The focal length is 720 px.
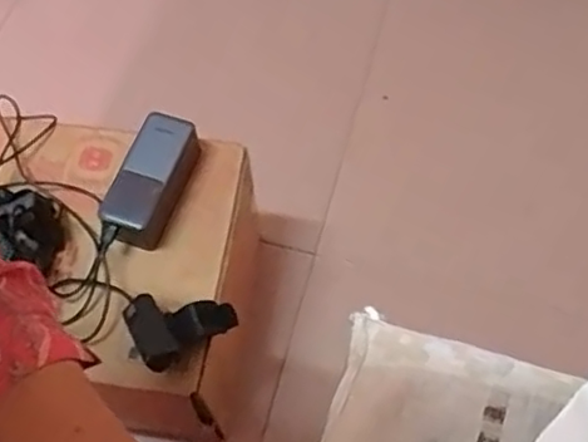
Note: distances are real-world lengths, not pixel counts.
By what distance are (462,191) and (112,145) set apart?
118.1 centimetres

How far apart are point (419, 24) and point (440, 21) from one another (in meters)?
0.054

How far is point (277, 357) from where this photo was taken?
90.1 cm

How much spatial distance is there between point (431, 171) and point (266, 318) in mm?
985

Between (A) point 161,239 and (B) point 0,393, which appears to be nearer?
(B) point 0,393

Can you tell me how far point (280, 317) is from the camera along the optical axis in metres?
0.932

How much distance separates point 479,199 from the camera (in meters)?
1.773

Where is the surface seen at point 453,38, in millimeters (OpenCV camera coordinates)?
(384, -441, 1758)

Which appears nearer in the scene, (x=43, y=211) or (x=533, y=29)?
(x=43, y=211)

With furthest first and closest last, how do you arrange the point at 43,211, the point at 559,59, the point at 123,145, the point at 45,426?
1. the point at 559,59
2. the point at 123,145
3. the point at 43,211
4. the point at 45,426

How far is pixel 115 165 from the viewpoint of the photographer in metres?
0.770

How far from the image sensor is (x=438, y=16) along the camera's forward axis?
176.3 cm

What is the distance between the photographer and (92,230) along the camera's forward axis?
29.19 inches

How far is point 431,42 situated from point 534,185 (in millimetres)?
427

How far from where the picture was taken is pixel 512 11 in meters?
1.731

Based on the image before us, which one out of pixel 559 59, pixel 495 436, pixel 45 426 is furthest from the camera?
pixel 559 59

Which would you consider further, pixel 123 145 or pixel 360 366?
pixel 123 145

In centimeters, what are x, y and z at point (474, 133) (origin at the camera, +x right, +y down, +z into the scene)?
(43.4, -20.9, 175.1)

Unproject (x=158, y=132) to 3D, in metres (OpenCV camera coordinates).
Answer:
(-0.137, -0.089, 0.730)

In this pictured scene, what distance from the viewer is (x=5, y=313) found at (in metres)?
0.365

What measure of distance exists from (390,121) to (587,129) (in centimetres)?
46.7

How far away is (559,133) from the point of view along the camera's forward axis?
1677mm

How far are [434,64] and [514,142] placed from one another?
0.901 ft
